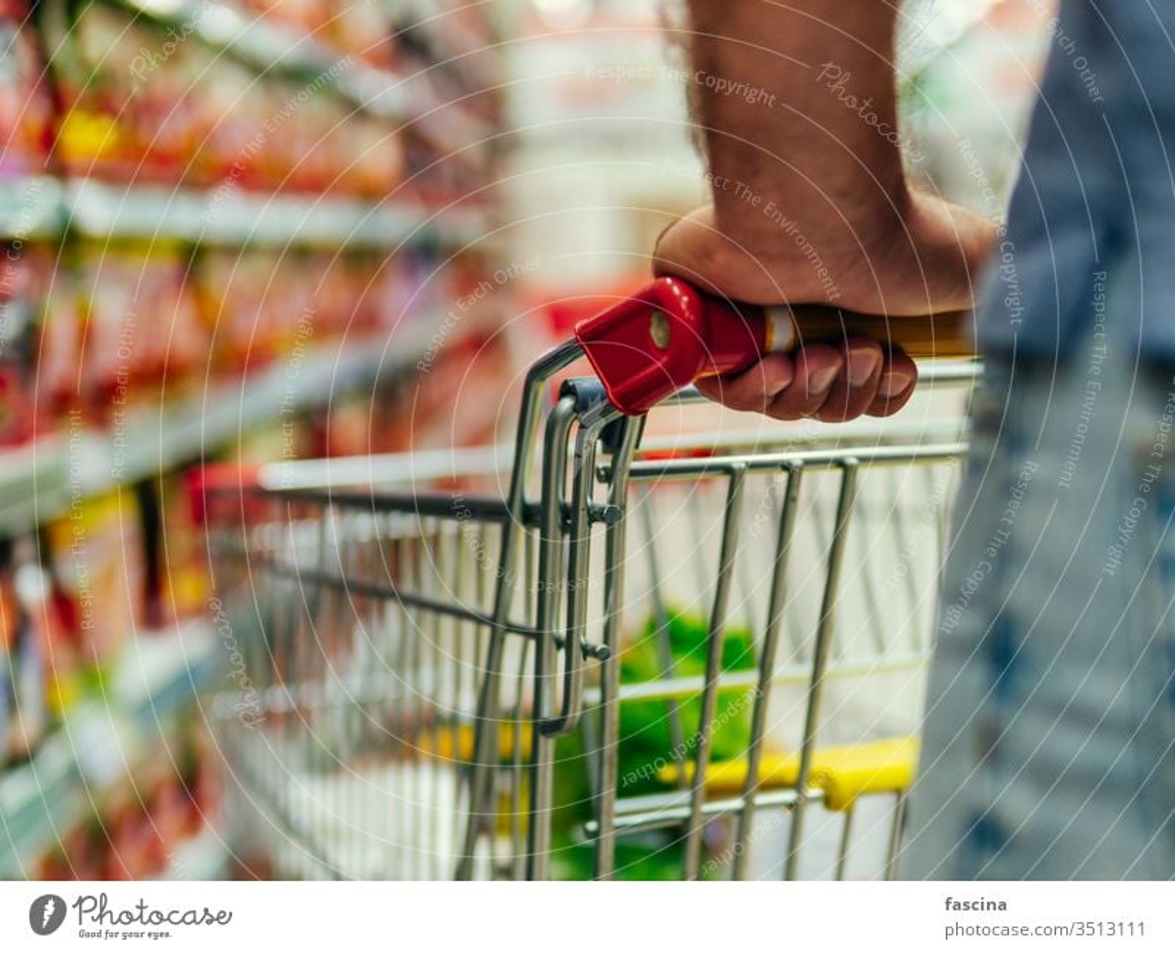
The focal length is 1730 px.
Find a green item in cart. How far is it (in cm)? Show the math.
Location: (652, 743)
Edges: (576, 878), (729, 629)
Size in the image = √((729 - 576)² + (878 - 629)²) = 292 px
True size ≈ 22.7 cm
Distance = focal length · true size / size in the image = 1730 · 22.7 / 292 = 134.5 cm
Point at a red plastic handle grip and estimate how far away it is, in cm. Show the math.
Location: (732, 339)
Edges: (582, 345), (970, 325)
Size in the image = √((970 - 582)² + (345 - 325)²) = 389 px
True size ≈ 19.8 cm
Distance = focal length · true size / size in the image = 1730 · 19.8 / 389 = 88.1 cm
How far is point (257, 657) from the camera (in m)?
1.538
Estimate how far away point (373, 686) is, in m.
1.528
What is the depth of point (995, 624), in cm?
90.6
